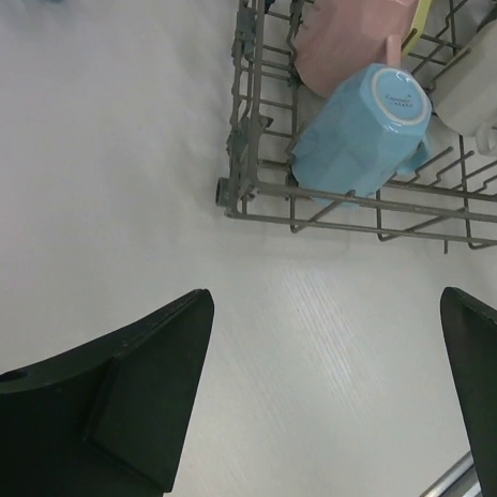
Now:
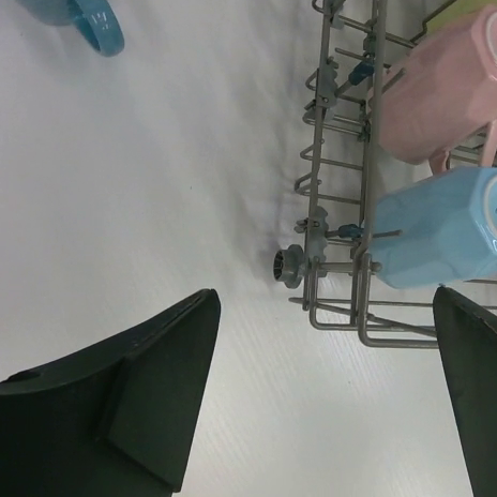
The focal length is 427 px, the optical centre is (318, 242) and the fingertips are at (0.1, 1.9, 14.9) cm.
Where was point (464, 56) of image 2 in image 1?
out of view
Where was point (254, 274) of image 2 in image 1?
[199, 206]
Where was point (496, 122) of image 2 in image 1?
[392, 38]
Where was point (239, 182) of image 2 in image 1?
[183, 128]
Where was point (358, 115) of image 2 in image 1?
[286, 63]
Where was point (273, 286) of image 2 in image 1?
[218, 220]
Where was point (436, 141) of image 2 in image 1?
[347, 66]
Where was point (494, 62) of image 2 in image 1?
out of view
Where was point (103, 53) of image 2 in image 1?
out of view
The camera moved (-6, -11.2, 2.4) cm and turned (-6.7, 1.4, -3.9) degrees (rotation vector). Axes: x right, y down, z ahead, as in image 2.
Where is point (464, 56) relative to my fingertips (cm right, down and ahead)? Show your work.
In image 1: out of view, so can't triangulate
Estimated depth ≈ 27.1 cm
Right of the camera ≈ 9.4 cm
Down from the camera ≈ -11.9 cm
From the fingertips = (right, down, depth) − fingertips = (9.4, -11.9, 27.1) − (0.1, 1.9, 14.9) = (9.3, -13.8, 12.2) cm
Between the fingers? no
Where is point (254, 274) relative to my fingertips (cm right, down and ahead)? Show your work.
In image 1: (199, 206)
Lens distortion: small
Corrected for the turn = (199, 206) rotated by (6.7, -1.4, 3.9) degrees = (190, 146)
Shift in y = 146 − 274 = -128 px
Pixels from centre = 146 − 242 = -96 px
Depth = (focal length × move down − pixels from centre × move ahead) ÷ shift = (427 × (-11.2) − (-96) × 2.4) ÷ (-128) = (-4782.4 − (-230.4)) ÷ (-128) = -4552 ÷ (-128) = 35.6 cm
Right of the camera = (x − centre x) × depth ÷ focal length = (254 − 318) × 35.6 ÷ 427 = -5.3 cm
Down from the camera = (y − centre y) × depth ÷ focal length = (274 − 242) × 35.6 ÷ 427 = 2.7 cm
From the fingertips = (right, down, depth) − fingertips = (-5.3, 2.7, 35.6) − (0.1, 1.9, 14.9) = (-5.4, 0.8, 20.7) cm
Between the fingers? no
